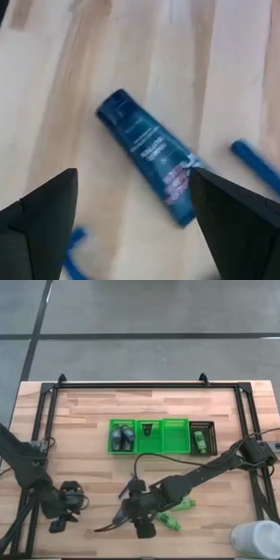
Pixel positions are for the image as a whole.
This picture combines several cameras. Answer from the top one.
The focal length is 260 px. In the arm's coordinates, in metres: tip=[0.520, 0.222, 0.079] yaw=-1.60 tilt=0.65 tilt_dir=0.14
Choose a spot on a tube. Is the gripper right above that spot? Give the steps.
Tube: pixel (152, 156)
Spot straight below the gripper: (142, 195)
Error right in the picture ≈ 0.007 m
Error up in the picture ≈ 0.026 m
Picture right, in the arm's axes = (cos(yaw), sin(yaw)) = (cos(-1.60), sin(-1.60)) = (-0.029, -1.000)
Picture up, in the arm's axes = (-sin(yaw), cos(yaw)) = (1.000, -0.029)
Move = error right × picture right + error up × picture up = 0.007 × (-0.029, -1.000) + 0.026 × (1.000, -0.029) = (0.026, -0.008) m
New position = tip + move = (0.520, 0.222) + (0.026, -0.008) = (0.546, 0.214) m
Distance to move = √(0.026² + (-0.008)²) = 0.027 m
Lined up (within 0.02 m)? 0.027 ≥ 0.02, so no
